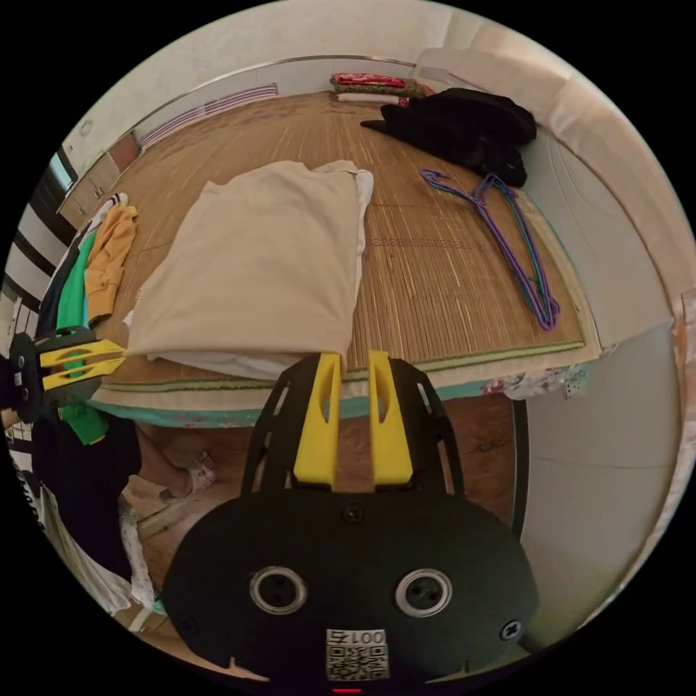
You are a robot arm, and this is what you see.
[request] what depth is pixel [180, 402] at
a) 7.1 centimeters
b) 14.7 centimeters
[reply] b) 14.7 centimeters
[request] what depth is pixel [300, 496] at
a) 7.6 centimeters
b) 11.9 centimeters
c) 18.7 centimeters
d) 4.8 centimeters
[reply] d) 4.8 centimeters
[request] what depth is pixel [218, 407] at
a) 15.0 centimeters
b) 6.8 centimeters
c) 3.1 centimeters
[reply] a) 15.0 centimeters
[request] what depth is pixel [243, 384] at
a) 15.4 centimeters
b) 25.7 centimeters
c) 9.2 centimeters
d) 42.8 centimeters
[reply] a) 15.4 centimeters
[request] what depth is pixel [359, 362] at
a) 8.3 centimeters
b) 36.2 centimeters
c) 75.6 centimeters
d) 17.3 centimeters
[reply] d) 17.3 centimeters
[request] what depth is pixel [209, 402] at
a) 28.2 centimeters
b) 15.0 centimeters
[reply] b) 15.0 centimeters
